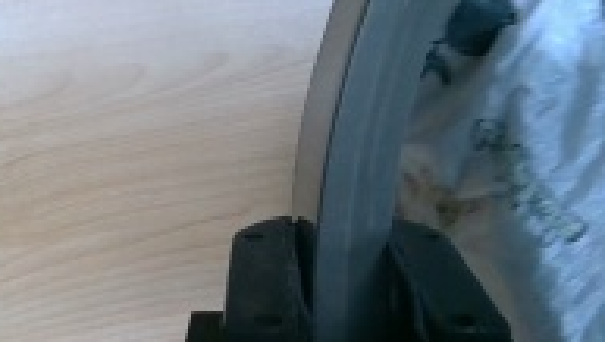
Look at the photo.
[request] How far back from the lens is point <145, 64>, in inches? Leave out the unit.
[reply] 16.5
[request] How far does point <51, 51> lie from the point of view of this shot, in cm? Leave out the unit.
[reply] 40.4
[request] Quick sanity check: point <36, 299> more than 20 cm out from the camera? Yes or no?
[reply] Yes
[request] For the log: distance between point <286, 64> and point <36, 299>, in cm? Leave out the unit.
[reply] 21.2
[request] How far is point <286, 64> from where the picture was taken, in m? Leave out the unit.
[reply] 0.448
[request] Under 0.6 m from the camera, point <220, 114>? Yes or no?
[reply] Yes
